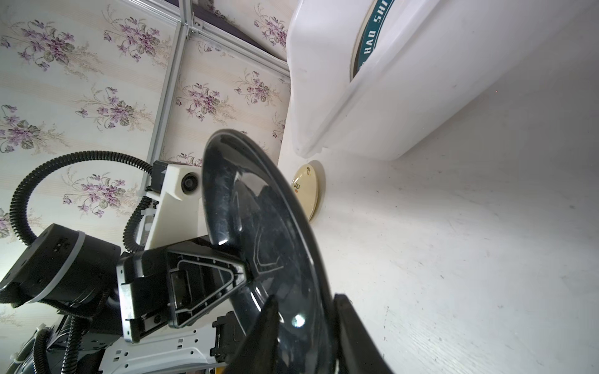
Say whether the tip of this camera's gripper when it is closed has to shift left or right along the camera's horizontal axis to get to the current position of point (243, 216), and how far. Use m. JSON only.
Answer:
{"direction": "left", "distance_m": 0.044}

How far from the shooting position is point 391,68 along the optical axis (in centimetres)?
16.4

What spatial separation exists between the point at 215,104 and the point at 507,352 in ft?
2.78

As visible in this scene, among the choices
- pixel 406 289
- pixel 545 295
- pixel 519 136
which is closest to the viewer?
pixel 545 295

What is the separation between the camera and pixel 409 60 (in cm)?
16.1

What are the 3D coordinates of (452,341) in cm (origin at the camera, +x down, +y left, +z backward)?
(14.1, -14.4, -20.2)

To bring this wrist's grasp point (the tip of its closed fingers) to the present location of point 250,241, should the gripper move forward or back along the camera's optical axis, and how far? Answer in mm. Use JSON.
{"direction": "forward", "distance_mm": 69}

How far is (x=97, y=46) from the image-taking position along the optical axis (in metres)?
0.60

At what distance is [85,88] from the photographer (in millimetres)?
594

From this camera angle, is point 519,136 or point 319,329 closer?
point 319,329

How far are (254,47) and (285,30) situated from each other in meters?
0.14

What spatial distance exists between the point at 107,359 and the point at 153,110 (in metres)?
0.60

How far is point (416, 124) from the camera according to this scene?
231 mm

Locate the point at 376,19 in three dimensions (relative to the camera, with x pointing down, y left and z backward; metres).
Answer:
(-0.232, -0.109, -0.312)

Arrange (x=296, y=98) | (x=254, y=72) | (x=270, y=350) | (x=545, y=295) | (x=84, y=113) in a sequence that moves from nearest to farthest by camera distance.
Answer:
(x=270, y=350) → (x=545, y=295) → (x=296, y=98) → (x=84, y=113) → (x=254, y=72)

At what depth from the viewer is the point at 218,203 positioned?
17.6 cm

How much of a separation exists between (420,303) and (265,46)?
87.0 cm

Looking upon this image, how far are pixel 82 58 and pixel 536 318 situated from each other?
1002mm

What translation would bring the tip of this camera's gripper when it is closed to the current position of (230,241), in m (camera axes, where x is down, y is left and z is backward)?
(-0.003, 0.065, -0.095)

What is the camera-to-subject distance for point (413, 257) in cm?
25.2

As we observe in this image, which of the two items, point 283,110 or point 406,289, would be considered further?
point 283,110

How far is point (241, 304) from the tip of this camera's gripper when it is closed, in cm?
12.0

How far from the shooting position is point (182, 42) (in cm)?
66.8

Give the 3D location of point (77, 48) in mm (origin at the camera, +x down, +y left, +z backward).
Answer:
(-357, 630, -584)

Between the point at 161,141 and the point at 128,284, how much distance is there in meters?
0.60

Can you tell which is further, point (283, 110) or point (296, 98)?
point (283, 110)

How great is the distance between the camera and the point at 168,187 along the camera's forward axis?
199mm
